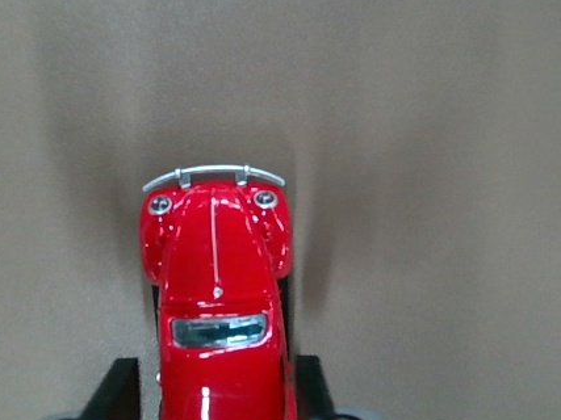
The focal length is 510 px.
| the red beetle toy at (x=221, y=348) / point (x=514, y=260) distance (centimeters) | 10.7 |
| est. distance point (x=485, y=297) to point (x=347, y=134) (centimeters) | 7.7 |
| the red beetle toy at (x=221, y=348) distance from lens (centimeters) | 14.2 |
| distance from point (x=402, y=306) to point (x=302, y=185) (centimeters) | 5.7 |
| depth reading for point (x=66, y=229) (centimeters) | 16.2 |
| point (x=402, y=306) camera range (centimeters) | 18.2 |
